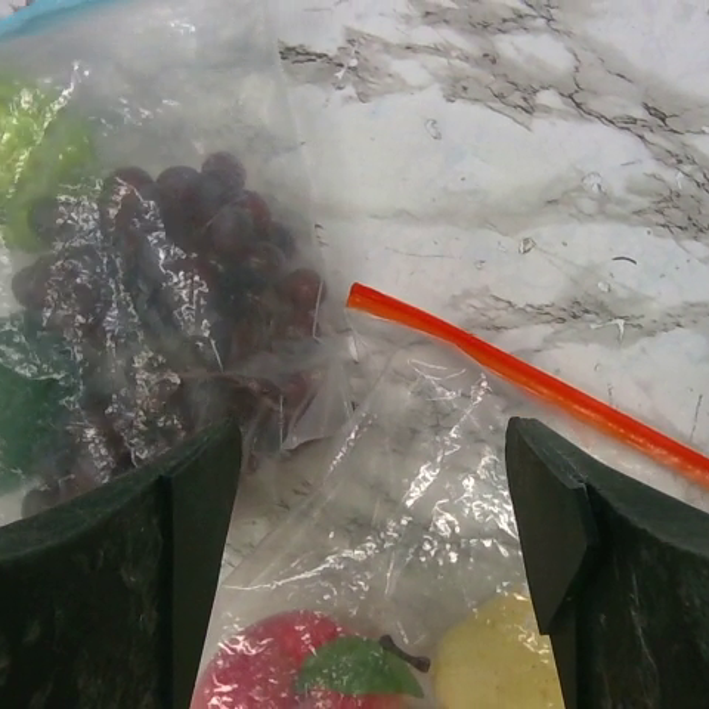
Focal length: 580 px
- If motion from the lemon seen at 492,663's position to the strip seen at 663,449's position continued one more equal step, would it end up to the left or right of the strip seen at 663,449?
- Right
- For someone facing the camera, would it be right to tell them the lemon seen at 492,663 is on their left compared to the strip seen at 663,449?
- No
